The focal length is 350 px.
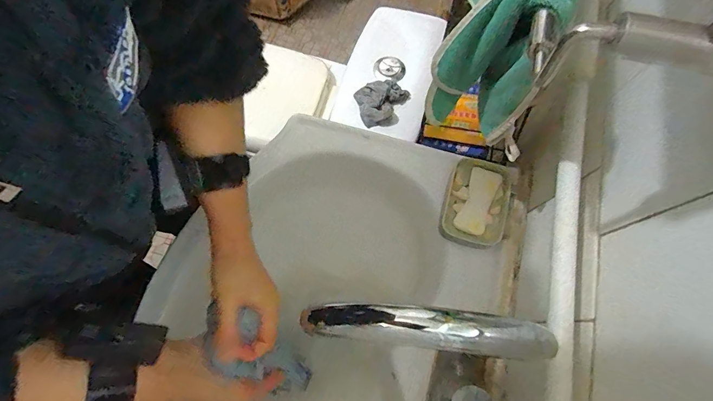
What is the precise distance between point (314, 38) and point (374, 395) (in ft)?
5.04

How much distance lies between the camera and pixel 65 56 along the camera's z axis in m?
0.17

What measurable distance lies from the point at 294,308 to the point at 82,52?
1.750 feet

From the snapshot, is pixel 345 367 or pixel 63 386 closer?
pixel 63 386

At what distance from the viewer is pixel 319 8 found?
1.64 meters

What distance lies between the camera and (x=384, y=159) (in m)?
0.55

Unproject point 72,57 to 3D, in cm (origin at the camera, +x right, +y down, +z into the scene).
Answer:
(-13.8, -6.9, 17.1)

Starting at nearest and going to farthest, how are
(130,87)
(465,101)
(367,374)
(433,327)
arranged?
1. (433,327)
2. (130,87)
3. (465,101)
4. (367,374)

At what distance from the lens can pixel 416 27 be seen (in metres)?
0.81

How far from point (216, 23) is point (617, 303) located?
0.64m

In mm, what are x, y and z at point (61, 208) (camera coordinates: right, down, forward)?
(-180, 5, 216)

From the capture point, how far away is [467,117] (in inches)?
20.18

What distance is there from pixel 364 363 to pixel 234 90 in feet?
1.54

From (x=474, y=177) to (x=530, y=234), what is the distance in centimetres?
11.1

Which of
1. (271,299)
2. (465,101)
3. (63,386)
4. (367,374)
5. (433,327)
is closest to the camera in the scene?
(433,327)

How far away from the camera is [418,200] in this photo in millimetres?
549

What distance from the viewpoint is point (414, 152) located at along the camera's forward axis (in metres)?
0.54

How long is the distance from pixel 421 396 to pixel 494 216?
0.26m

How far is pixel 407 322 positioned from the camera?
0.20 metres

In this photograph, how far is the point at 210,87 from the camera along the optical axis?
1.083ft

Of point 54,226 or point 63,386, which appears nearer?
point 54,226

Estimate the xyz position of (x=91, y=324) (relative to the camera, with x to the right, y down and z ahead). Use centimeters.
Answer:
(-21.6, 10.1, 28.8)

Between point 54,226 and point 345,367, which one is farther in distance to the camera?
point 345,367
